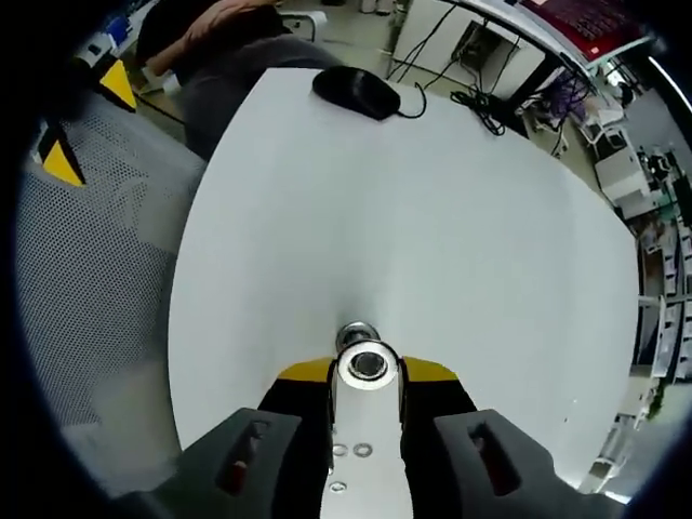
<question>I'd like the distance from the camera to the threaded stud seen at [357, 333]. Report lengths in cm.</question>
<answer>17.5</answer>
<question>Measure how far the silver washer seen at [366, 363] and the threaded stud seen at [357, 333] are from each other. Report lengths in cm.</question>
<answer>5.1</answer>
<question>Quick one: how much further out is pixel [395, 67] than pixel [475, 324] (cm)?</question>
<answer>111.0</answer>
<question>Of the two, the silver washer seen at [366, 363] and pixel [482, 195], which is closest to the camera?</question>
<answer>silver washer seen at [366, 363]</answer>
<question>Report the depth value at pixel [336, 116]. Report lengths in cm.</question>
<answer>22.8</answer>
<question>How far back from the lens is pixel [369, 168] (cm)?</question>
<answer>22.0</answer>
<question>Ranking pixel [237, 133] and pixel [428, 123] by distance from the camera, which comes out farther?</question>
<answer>pixel [428, 123]</answer>
